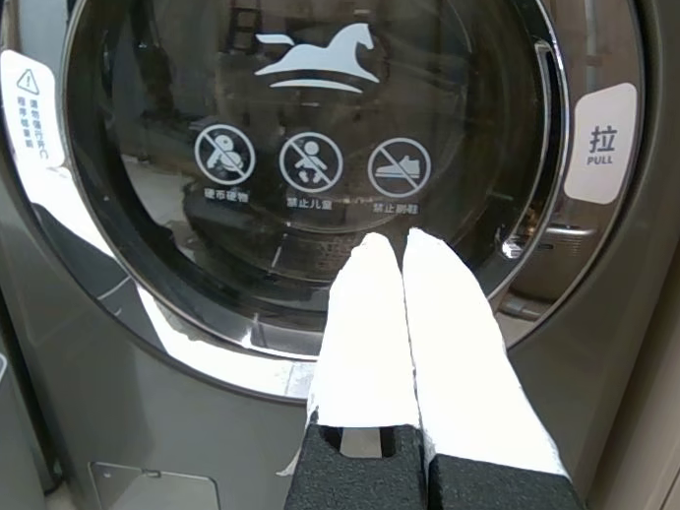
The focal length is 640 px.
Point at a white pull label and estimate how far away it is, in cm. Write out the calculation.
Position in the image: (604, 106)
Endpoints: (593, 201), (609, 87)
Size in the image = √((609 − 593)² + (201 − 87)²) = 115 px
Physical size ≈ 9.3 cm
Depth = focal length × physical size / size in the image = 640 × 9.3 / 115 = 51.8 cm
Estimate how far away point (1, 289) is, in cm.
68.3
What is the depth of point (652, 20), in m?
0.47
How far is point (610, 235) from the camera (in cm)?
56.1
